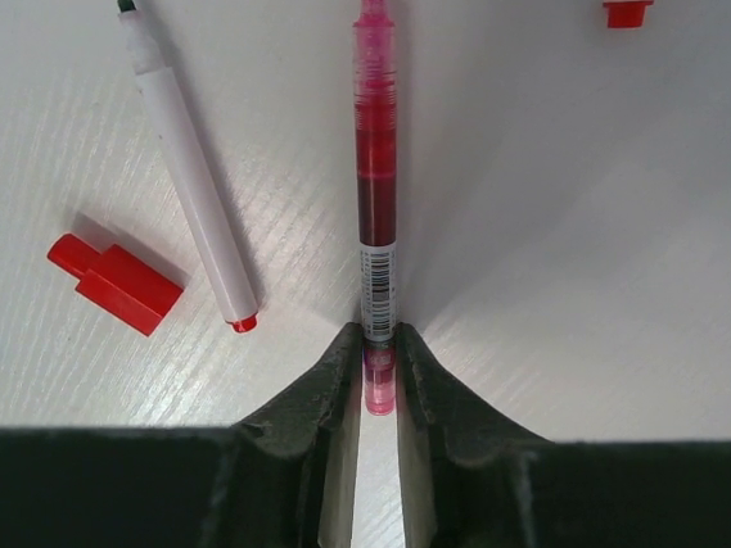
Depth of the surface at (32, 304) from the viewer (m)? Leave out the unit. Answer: 0.153
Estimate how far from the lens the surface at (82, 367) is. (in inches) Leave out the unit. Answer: 6.5
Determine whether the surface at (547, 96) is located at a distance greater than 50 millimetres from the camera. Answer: Yes
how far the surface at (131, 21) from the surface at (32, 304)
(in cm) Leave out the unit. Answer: 9.2
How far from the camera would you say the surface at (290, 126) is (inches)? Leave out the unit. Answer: 4.8
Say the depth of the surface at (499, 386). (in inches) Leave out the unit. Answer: 6.2
